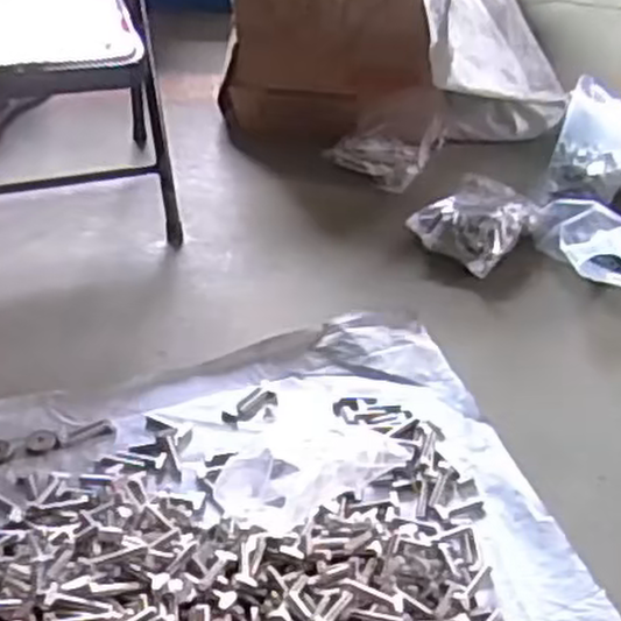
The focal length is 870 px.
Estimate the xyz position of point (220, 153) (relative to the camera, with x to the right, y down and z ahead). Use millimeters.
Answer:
(-148, -261, 1492)

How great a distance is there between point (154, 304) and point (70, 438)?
25.2 cm

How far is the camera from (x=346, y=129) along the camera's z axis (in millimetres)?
1436

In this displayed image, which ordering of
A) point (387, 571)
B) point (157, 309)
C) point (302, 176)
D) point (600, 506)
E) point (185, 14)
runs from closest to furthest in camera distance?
point (387, 571)
point (600, 506)
point (157, 309)
point (302, 176)
point (185, 14)

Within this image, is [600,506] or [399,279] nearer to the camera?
[600,506]

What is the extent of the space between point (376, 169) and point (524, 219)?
0.908 ft

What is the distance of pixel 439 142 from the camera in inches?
59.28

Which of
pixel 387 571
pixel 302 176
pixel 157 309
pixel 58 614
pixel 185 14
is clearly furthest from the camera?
pixel 185 14

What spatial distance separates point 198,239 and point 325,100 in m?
0.328

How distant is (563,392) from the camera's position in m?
1.078

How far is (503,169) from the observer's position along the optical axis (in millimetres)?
1598

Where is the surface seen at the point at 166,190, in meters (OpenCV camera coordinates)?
(-0.207, -0.171, 1.289)

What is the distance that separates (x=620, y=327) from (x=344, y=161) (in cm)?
53.3

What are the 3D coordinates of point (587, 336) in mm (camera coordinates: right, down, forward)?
(371, 34, 1142)

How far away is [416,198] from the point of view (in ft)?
4.609

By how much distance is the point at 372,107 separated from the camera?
147.3 centimetres

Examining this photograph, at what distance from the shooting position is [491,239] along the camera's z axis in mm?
1233

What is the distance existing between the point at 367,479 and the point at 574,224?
1.835ft

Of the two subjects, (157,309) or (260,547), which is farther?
(157,309)

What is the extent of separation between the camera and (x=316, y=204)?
142.1 centimetres

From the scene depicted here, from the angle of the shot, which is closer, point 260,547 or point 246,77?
point 260,547

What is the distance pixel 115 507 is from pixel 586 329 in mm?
662

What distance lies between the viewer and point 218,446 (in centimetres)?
97.2
